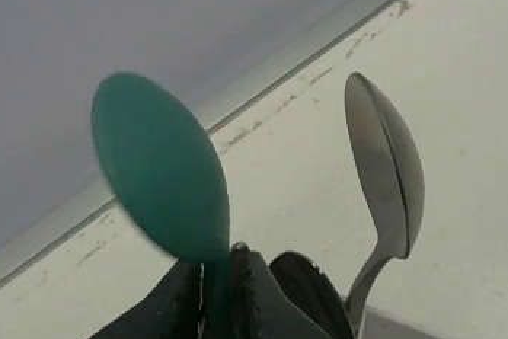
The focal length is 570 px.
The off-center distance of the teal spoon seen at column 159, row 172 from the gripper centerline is 0.009 meters to the left.
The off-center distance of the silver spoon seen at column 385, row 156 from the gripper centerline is 0.042 meters to the right.
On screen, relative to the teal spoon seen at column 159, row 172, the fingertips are lower.
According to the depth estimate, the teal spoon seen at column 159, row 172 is 0.112 meters from the camera.
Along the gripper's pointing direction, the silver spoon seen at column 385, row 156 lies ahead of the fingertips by 0.019 meters.
